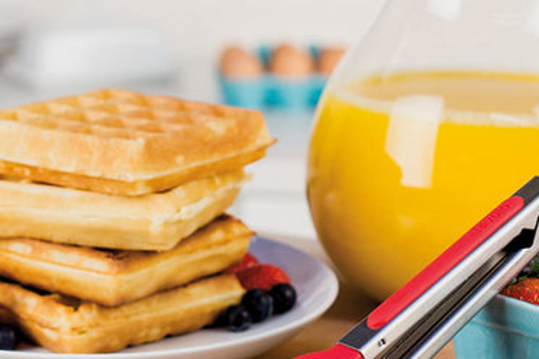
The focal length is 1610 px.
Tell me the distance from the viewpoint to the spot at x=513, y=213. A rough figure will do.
It's roughly 592 millimeters from the lens.

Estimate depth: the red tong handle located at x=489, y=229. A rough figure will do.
It's roughly 590 millimeters from the lens.

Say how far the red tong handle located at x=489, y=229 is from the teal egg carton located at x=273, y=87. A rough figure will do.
Estimated: 1152 millimeters.

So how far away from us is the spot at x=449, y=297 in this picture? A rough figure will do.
Maybe 596 millimeters.

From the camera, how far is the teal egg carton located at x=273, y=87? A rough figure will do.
Maybe 1721 millimeters.

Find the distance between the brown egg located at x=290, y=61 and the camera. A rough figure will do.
About 1712 millimeters.

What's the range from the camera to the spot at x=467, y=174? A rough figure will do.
Close to 729 millimeters.

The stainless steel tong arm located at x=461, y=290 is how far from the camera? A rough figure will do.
Close to 595 millimeters.

